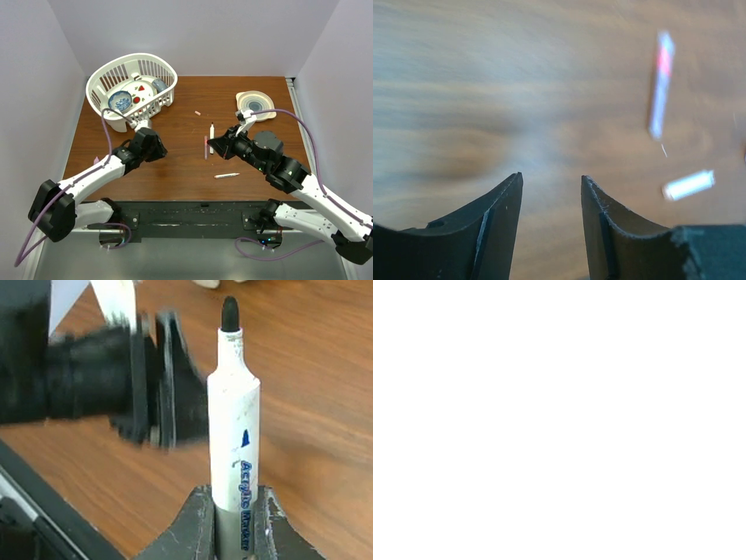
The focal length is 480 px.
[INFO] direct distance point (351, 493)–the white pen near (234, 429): 33.9 centimetres
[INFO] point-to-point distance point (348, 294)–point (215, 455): 45.4 centimetres
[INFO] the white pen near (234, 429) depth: 11.6 centimetres
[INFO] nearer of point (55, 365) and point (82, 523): Point (55, 365)
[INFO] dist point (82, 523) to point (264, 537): 50.4 centimetres
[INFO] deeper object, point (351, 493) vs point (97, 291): Point (351, 493)
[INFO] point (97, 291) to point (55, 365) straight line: 7.1 centimetres
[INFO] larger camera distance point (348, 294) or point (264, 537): Point (348, 294)
